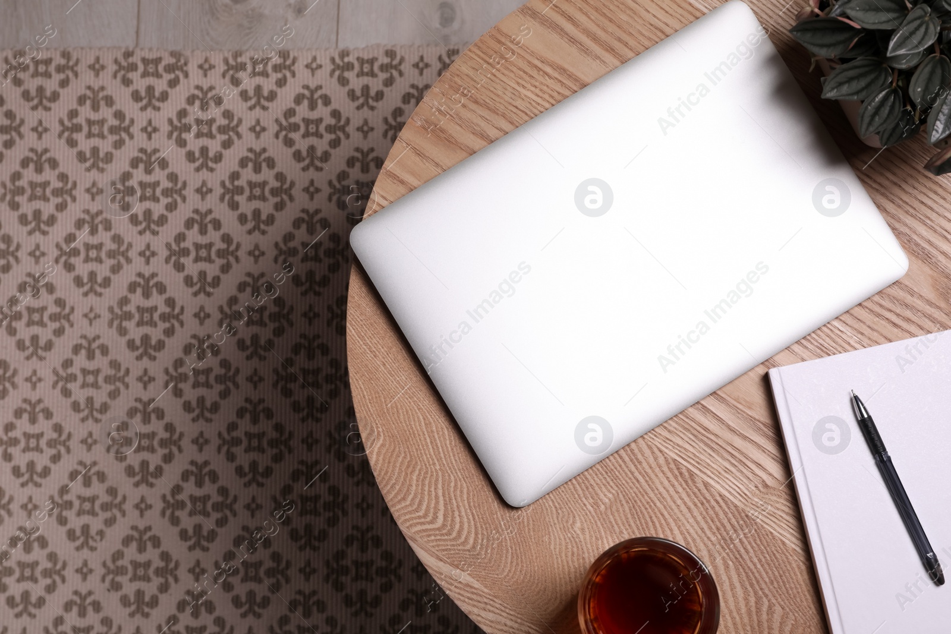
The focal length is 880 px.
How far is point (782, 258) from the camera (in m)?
0.597
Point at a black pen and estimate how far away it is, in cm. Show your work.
Position in the image: (898, 492)
Edge pixels: (852, 391), (940, 584)
Apparent span = √((940 − 852)² + (584 − 391)²) = 212 px
Actual span ≈ 14.3 cm
Distance = focal length × actual span / apparent span = 880 × 14.3 / 212 = 59.4 cm
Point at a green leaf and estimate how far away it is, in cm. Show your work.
Position in the image: (825, 35)
Edge pixels: (789, 31), (858, 37)
Apparent span = √((858 − 789)² + (37 − 31)²) = 69 px
Actual span ≈ 4.4 cm
Distance = focal length × actual span / apparent span = 880 × 4.4 / 69 = 56.1 cm
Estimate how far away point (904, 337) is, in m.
0.624
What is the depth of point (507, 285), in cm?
59.2
